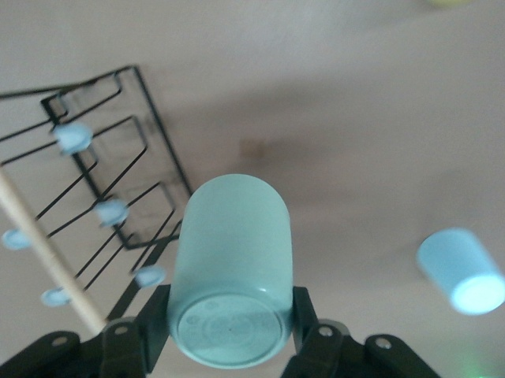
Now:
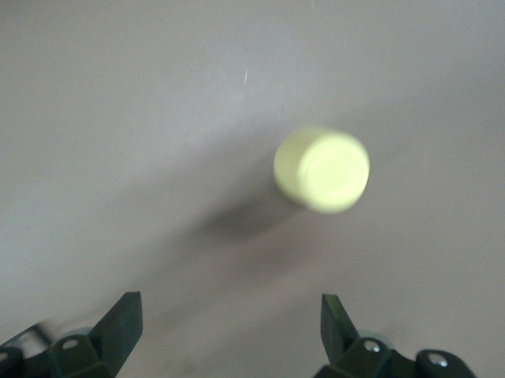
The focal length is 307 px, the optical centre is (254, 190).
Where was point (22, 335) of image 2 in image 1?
[117, 69]
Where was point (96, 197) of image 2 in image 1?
out of view
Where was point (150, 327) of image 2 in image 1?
[233, 96]
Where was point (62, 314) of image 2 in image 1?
[157, 59]
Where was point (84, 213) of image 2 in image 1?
out of view
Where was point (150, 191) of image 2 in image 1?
out of view
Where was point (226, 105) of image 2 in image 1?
out of view
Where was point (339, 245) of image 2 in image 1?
[445, 61]
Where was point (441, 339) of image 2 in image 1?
[495, 191]
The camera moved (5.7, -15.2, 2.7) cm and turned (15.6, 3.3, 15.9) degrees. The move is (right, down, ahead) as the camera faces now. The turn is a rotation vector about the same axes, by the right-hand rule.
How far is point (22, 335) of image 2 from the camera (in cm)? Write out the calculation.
In image 1: (117, 69)
Lens distortion: small
Without the rotation = (117, 69) rotated by (-15.6, -3.3, -15.9) degrees = (87, 198)
Parallax in y = 198 - 335 = -137 px
Pixels from centre = 198 - 190 = 8 px
Depth = (focal length * move down - pixels from centre * move ahead) / parallax = (307 * (-15.2) - 8 * 2.7) / (-137) = (-4666.4 - 21.6) / (-137) = -4688 / (-137) = 34.2 cm
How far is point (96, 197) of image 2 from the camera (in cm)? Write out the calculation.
In image 1: out of view, so can't triangulate
Depth by eye ~ 31.4 cm
